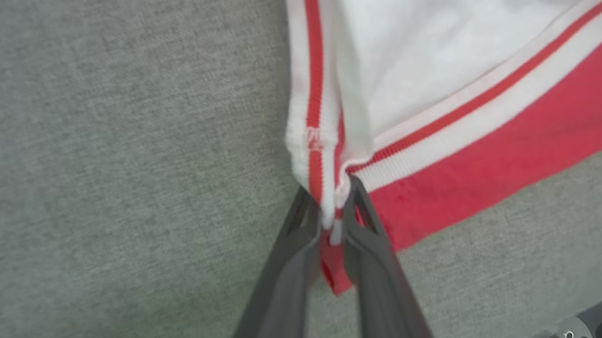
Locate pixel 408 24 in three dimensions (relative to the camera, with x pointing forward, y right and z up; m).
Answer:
(0.093, 0.032, 0.043)

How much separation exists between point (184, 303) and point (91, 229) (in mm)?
36

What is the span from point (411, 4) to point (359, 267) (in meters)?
0.07

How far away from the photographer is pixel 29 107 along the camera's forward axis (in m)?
0.09

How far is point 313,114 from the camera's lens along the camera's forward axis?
0.297 feet

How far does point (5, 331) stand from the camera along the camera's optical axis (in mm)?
99

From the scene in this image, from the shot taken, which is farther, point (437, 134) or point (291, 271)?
point (437, 134)

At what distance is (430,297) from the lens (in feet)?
0.38

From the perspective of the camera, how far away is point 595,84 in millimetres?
106

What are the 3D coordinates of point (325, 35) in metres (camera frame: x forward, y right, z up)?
(0.090, 0.007, 0.038)

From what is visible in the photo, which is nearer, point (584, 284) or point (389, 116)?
point (389, 116)

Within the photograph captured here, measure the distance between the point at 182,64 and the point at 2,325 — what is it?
95mm

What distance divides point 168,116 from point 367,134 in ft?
0.19

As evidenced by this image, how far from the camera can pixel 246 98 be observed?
9.7cm

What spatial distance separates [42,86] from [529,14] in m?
0.15

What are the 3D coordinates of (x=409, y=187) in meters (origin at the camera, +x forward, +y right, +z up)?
(0.105, 0.036, -0.006)

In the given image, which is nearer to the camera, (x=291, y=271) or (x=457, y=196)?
(x=291, y=271)

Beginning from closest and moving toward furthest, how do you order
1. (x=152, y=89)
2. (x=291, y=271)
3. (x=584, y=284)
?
(x=291, y=271)
(x=152, y=89)
(x=584, y=284)

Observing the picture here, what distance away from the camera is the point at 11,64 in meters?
0.09

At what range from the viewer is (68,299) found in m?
0.10

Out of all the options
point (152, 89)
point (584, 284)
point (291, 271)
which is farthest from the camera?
point (584, 284)

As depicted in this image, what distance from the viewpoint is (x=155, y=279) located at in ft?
0.33

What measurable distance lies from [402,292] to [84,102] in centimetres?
9.7
